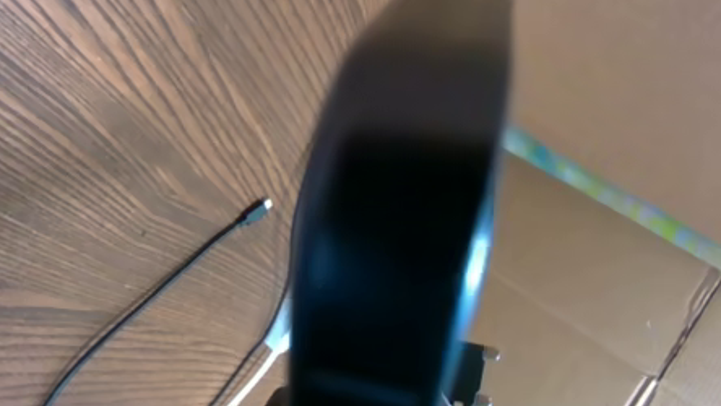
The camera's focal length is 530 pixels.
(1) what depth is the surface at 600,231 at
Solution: I'd say 36.5 in.
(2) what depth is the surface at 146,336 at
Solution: I'd say 15.6 in.
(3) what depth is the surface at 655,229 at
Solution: I'd say 35.7 in.
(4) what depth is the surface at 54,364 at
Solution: I'd say 12.7 in.
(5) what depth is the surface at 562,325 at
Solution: I'd say 34.7 in.
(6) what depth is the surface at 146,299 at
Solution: I'd say 14.6 in.
